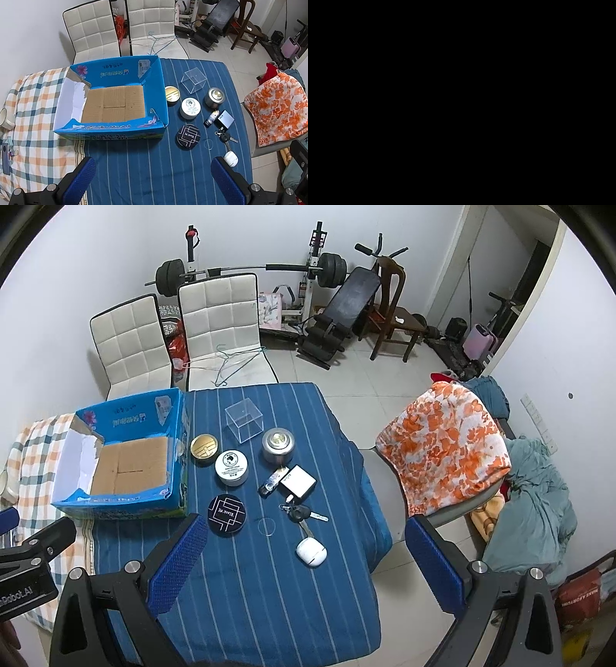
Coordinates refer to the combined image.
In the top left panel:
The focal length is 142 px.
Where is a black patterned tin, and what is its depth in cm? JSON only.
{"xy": [188, 137], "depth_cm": 45.8}
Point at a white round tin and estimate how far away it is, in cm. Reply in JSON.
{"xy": [190, 106], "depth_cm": 48.9}
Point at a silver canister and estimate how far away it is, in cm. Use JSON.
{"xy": [215, 97], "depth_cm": 49.4}
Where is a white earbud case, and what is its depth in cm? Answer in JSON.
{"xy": [231, 159], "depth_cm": 43.2}
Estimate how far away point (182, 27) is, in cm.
173.0
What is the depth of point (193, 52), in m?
1.689
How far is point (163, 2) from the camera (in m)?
0.895
